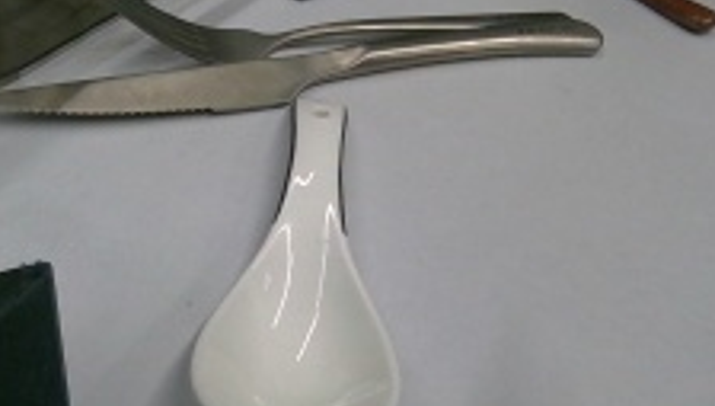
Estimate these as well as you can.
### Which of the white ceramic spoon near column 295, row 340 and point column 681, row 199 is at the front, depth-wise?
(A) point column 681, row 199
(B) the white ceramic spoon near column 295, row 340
B

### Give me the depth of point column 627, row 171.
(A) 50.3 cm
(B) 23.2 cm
B

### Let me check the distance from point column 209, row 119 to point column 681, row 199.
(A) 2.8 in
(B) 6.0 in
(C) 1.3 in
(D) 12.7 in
B

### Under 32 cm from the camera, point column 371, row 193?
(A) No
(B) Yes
B

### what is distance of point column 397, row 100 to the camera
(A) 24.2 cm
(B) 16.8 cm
A

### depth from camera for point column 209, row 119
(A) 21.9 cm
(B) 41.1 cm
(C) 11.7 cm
A

